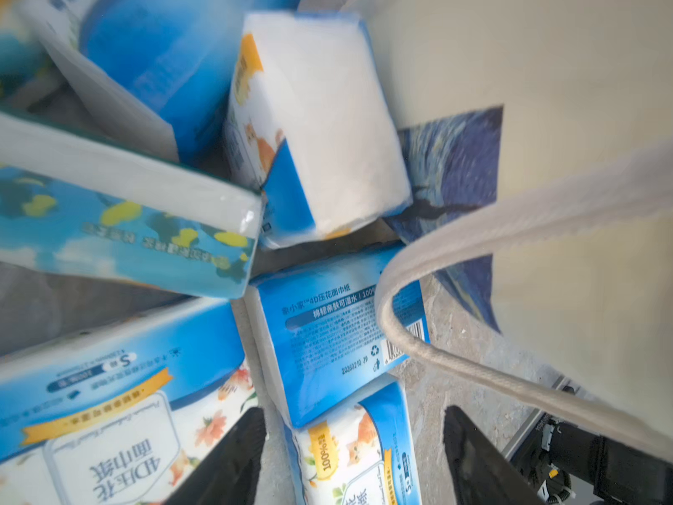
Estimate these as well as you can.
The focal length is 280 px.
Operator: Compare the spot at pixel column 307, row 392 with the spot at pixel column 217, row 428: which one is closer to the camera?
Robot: the spot at pixel column 217, row 428
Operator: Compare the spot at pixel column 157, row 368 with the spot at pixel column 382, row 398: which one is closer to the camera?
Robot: the spot at pixel column 157, row 368
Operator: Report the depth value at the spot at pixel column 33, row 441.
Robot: 127 mm
